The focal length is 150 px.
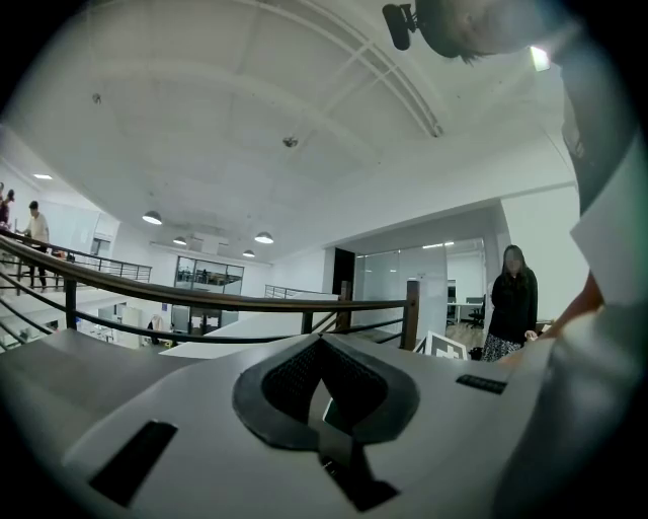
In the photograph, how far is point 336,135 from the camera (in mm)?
2105

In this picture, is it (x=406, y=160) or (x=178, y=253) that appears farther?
(x=178, y=253)

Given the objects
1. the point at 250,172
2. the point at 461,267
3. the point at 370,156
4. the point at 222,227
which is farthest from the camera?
the point at 222,227

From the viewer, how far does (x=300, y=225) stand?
4909 millimetres

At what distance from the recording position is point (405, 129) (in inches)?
73.22

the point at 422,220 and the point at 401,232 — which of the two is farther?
the point at 401,232

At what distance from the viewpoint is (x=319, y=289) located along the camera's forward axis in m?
4.212

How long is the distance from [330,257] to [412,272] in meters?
2.297

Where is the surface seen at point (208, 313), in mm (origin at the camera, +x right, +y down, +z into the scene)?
(-5878, 2781, 6737)

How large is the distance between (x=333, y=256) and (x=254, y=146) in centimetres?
336.9

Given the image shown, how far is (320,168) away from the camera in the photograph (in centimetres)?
315.5

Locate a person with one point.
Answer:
(511,299)

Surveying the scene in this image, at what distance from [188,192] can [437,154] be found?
21.037 feet

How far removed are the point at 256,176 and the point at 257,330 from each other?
139.76 inches

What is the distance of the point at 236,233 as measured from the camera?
637.7 cm

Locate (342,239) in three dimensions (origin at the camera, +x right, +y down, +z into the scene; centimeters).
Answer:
(47.9, -45.2, 326.2)

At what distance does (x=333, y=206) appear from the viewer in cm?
360.5

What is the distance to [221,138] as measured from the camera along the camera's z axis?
2237 millimetres
